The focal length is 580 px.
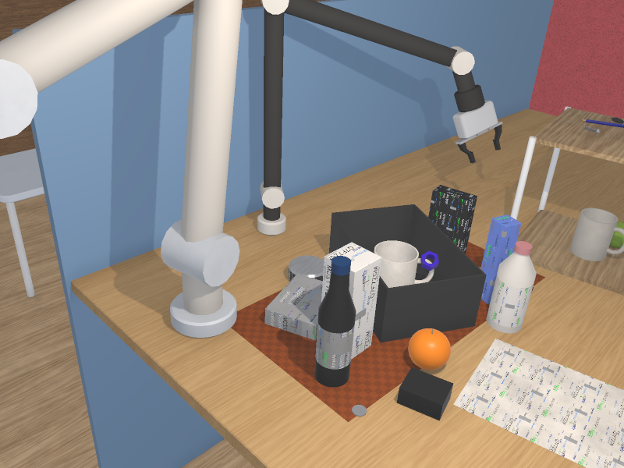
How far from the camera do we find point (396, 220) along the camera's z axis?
1.33 m

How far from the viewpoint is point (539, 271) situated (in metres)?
1.32

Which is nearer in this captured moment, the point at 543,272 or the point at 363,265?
the point at 363,265

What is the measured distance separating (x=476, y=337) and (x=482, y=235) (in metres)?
0.42

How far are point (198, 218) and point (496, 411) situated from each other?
58.5cm

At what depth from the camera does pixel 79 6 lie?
0.75 m

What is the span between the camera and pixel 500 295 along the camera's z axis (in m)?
1.10

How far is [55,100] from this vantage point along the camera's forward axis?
104.6 centimetres

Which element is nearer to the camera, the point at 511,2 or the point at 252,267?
the point at 252,267

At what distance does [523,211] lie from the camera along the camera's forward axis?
5.220 ft

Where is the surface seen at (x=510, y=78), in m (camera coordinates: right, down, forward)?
(0.765, -0.599, 2.244)

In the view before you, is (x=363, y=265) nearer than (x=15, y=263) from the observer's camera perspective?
Yes

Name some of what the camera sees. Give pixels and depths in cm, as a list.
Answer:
- box [453,214]: 128.0 cm
- mug [399,271]: 115.8 cm
- block [425,393]: 92.5 cm
- bottle [335,327]: 91.4 cm

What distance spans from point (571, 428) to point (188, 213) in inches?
28.00

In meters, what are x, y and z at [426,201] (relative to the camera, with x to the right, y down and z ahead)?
(0.318, -0.090, 1.619)

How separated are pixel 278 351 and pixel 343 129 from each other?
801 mm

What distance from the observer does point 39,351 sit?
83.39 inches

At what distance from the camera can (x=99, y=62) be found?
3.532ft
